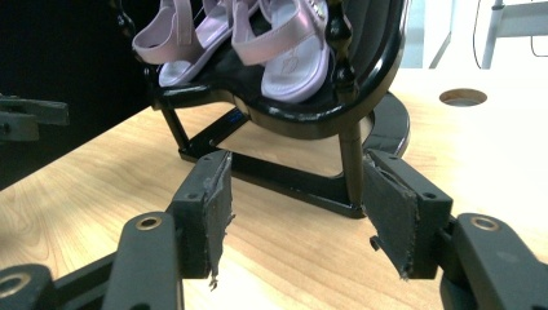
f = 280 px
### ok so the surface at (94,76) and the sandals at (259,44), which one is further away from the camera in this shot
the surface at (94,76)

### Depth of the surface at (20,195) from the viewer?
roughly 41.9 cm

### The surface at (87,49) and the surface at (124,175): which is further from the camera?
the surface at (87,49)

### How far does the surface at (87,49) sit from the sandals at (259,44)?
roughly 111.5 cm

